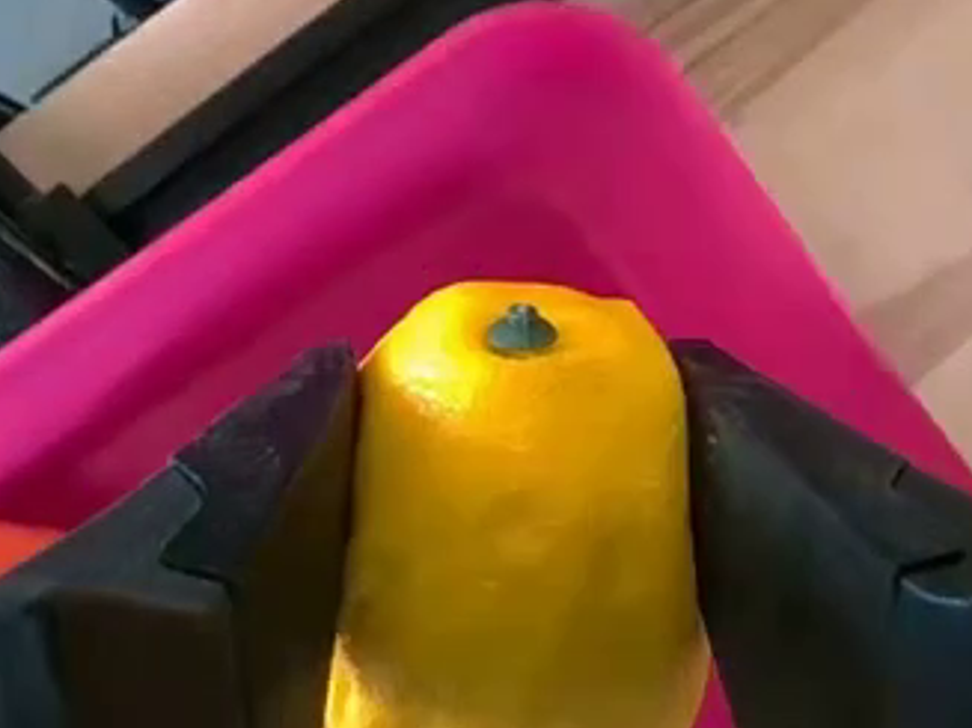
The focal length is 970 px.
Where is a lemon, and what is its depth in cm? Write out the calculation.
Location: (518, 634)
Edges: (355, 517), (688, 517)
Apparent size = 688 − 355 = 333 px
Physical size ≈ 3.0 cm
Depth = focal length × physical size ÷ apparent size = 970 × 3.0 ÷ 333 = 8.7 cm
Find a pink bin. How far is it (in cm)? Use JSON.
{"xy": [530, 161], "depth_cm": 12.4}
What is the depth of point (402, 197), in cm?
12.4
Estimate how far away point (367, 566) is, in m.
0.09
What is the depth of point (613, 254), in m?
0.12
